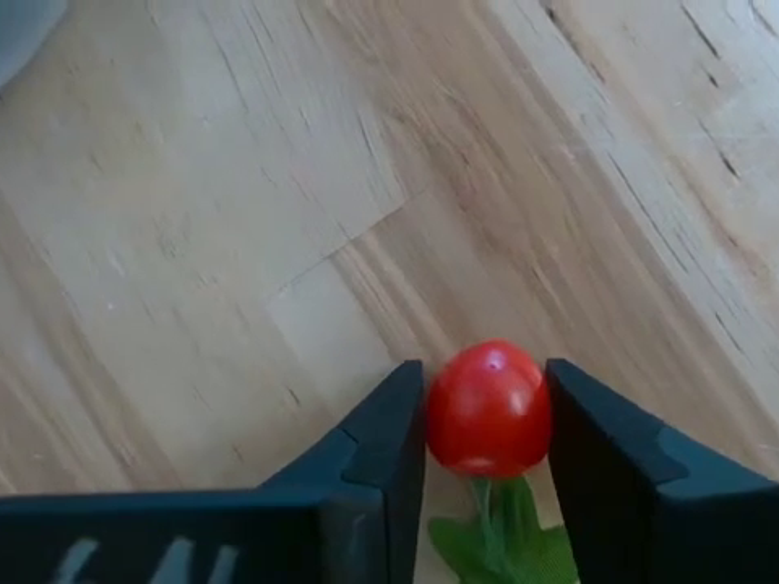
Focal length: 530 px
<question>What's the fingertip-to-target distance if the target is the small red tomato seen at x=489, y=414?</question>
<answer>around 1.5 cm</answer>
